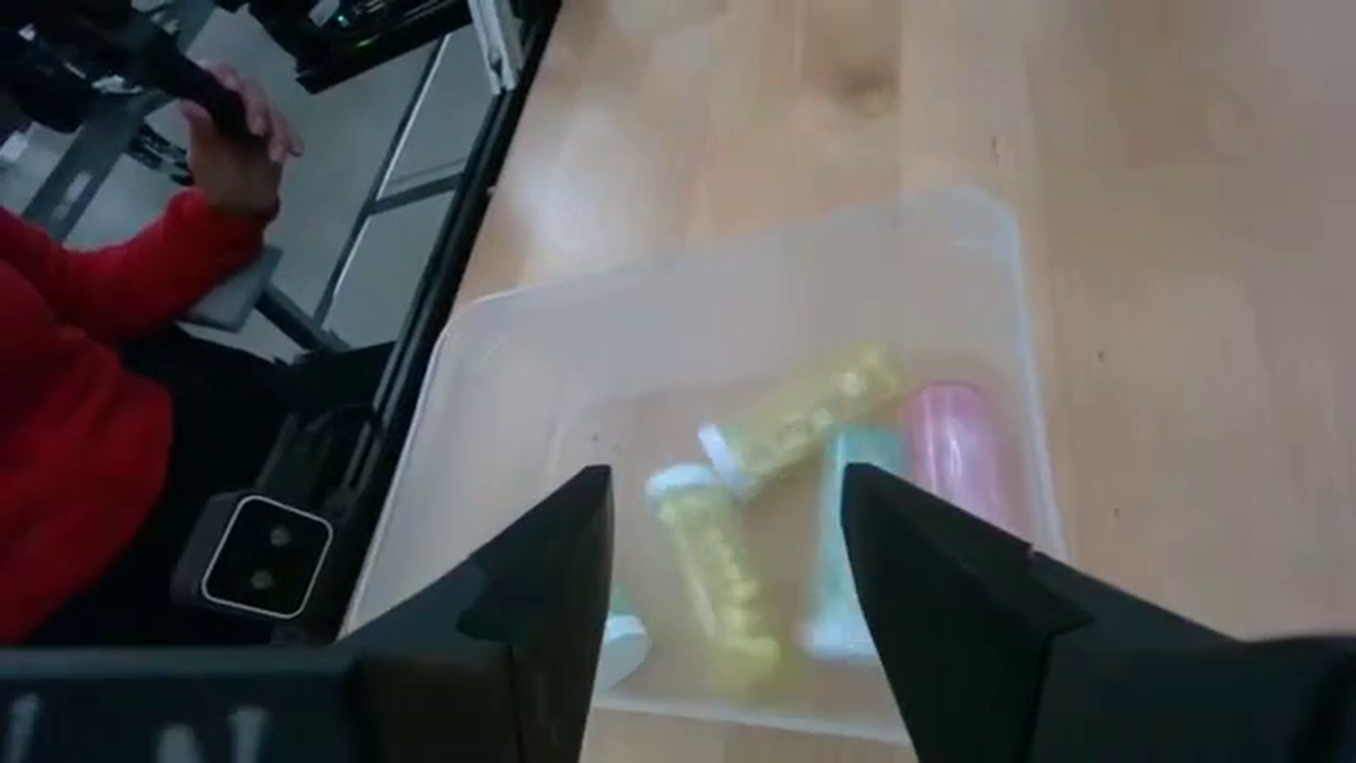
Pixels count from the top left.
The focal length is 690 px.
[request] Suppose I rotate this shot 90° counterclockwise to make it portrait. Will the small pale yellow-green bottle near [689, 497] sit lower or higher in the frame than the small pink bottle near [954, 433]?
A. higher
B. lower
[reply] B
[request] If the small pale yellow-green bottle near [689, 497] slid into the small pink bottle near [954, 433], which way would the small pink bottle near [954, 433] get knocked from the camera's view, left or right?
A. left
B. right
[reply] B
